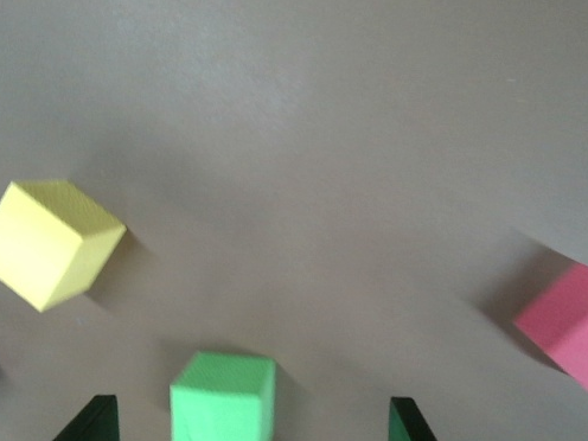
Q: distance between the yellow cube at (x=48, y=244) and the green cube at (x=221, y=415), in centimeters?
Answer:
15.9 cm
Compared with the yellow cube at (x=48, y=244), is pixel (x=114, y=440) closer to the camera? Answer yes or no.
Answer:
yes
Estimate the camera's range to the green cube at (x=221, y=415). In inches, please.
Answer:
11.5 in
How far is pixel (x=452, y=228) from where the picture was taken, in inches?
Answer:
12.6 in
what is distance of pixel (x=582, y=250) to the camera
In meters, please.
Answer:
0.312 m
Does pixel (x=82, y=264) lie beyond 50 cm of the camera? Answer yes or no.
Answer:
no
